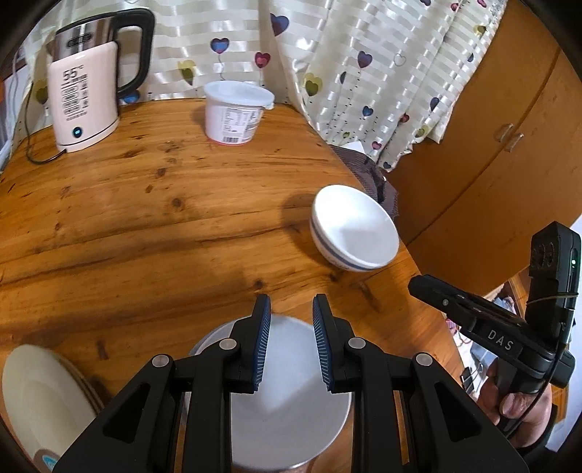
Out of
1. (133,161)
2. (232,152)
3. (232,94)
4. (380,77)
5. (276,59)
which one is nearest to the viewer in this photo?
(133,161)

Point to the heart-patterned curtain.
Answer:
(364, 55)

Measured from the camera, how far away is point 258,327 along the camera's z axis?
91mm

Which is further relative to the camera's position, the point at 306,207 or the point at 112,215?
the point at 306,207

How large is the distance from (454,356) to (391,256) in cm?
22.8

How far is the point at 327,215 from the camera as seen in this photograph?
252mm

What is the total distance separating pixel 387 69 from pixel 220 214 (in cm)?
77.9

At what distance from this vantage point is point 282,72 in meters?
0.484

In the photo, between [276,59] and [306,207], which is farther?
[276,59]

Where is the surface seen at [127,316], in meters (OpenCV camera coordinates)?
(-0.148, 0.067, 0.158)

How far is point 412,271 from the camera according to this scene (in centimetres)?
31.7

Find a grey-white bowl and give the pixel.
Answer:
[287,418]

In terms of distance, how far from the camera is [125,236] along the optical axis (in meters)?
0.197

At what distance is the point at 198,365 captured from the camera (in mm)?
65

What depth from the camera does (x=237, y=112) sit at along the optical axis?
284mm

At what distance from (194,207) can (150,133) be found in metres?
0.205

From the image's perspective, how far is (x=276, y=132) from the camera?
1.367 feet

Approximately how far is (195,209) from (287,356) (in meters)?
0.193

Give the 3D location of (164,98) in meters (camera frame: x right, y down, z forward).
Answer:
(-0.291, -0.340, 0.378)
